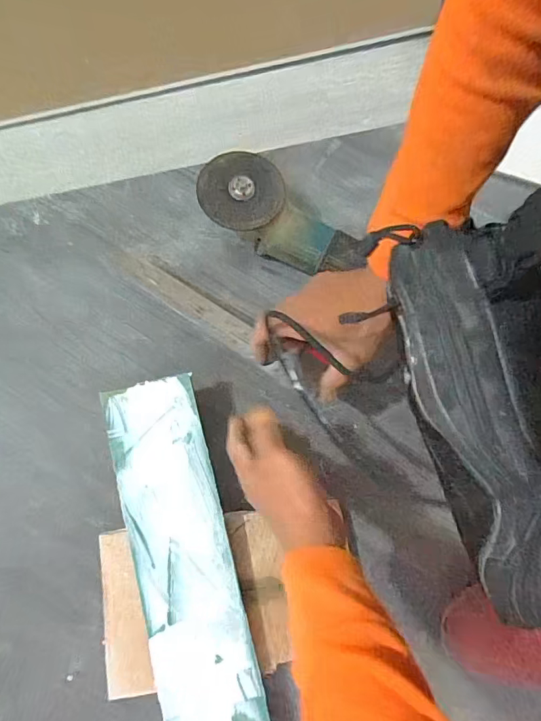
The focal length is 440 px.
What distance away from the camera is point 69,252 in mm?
566

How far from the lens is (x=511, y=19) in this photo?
0.257m

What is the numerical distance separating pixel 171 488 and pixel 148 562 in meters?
0.076

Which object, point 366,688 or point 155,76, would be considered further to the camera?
point 155,76

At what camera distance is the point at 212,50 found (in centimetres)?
53.8

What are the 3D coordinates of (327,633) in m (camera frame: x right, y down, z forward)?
(0.032, 0.159, 0.262)

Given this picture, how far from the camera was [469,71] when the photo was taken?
0.280 meters

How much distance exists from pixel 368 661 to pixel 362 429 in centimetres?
31.3

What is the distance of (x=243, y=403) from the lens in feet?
1.785

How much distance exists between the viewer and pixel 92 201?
584 millimetres

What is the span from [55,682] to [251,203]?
566 millimetres

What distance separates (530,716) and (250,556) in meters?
0.341

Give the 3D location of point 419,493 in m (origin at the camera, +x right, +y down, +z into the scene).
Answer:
(0.175, 0.157, 0.538)

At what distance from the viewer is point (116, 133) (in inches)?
23.98

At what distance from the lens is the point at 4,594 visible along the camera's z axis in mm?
465

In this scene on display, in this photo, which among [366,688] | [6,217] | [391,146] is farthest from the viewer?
[391,146]

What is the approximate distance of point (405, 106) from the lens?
0.656 m

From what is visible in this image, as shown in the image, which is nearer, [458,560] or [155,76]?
[458,560]

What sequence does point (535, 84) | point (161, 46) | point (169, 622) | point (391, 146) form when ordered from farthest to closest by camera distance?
point (391, 146) > point (161, 46) > point (169, 622) > point (535, 84)

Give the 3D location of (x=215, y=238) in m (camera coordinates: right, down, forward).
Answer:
(-0.076, -0.165, 0.588)

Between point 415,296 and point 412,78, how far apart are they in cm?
55.3

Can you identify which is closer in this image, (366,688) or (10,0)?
(366,688)

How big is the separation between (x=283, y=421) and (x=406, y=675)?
0.314 meters
